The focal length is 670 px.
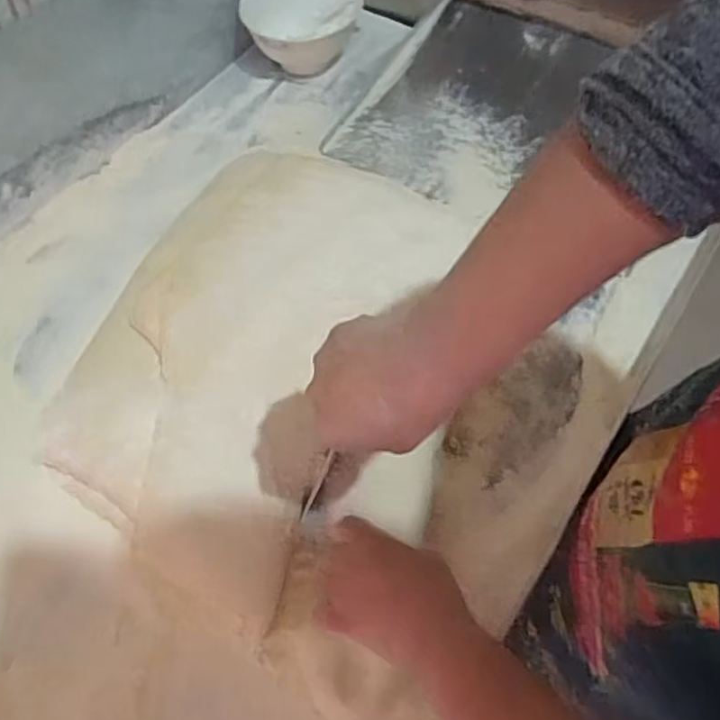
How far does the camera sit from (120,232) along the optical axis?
0.707 m

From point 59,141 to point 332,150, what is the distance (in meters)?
0.298

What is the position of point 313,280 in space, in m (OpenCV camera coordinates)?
(-0.043, -0.071, 0.597)

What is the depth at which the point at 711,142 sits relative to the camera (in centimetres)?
26.1

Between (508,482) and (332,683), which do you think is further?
(508,482)

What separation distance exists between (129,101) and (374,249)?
1.137ft

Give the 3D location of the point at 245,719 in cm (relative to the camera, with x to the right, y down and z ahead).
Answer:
(-8.5, 26.4, 48.9)

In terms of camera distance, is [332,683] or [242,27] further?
[242,27]

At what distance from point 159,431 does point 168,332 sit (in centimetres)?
9.3

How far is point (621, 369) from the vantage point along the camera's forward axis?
0.642m

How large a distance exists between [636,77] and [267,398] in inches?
14.02

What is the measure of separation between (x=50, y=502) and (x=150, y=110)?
467 millimetres

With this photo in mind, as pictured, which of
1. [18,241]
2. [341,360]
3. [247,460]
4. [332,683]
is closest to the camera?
[341,360]

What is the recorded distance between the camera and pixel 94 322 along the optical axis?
2.192 feet

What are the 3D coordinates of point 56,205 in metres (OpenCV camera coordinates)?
(-0.331, -0.169, 0.706)

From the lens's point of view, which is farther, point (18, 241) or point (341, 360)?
point (18, 241)

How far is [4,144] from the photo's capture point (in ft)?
2.039

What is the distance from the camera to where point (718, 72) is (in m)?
0.252

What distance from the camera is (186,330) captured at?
0.575 metres

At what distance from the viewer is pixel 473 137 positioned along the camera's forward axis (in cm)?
78.2

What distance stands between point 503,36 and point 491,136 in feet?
0.640

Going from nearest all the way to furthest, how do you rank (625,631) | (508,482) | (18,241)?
(625,631) < (508,482) < (18,241)

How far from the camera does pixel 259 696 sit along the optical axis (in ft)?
1.632
